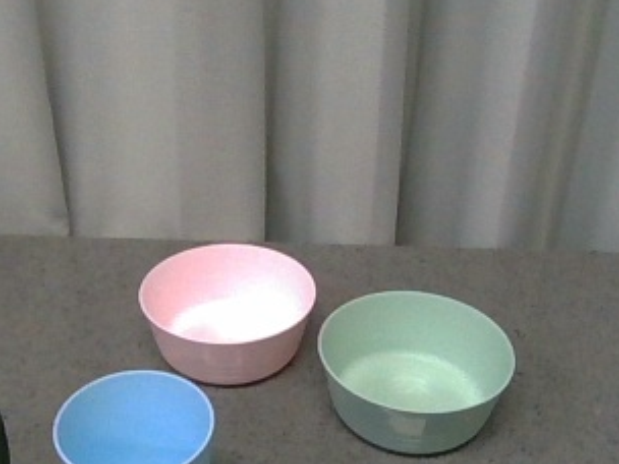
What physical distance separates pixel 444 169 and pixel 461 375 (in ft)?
0.750

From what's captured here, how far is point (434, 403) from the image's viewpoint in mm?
521

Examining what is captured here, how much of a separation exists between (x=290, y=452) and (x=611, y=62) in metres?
0.421

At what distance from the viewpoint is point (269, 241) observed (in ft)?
2.399

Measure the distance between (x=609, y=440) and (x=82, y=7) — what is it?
473 mm

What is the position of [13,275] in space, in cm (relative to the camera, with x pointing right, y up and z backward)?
(-23.9, -3.5, -63.9)

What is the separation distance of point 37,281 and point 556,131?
1.471ft

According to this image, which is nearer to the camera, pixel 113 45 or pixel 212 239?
pixel 113 45

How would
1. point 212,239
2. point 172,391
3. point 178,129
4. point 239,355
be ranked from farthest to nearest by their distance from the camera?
point 212,239
point 178,129
point 239,355
point 172,391

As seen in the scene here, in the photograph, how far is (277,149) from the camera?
2.267 feet

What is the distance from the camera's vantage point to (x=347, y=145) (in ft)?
2.183

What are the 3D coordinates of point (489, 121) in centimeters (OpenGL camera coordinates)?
(14.6, 9.0, -67.3)

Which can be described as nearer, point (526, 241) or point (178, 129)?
point (178, 129)

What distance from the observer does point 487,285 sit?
0.653 meters

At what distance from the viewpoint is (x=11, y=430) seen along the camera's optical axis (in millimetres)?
487

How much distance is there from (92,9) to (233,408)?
12.41 inches

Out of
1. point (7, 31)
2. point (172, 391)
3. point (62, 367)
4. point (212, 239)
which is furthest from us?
point (212, 239)

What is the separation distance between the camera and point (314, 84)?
652mm

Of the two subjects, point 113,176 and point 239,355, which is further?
point 113,176

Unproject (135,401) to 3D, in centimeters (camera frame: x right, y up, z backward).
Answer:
(-9.1, -8.9, -41.7)

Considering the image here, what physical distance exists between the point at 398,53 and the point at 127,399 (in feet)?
1.135

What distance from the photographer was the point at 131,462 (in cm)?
43.0

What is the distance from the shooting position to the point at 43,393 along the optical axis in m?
0.518
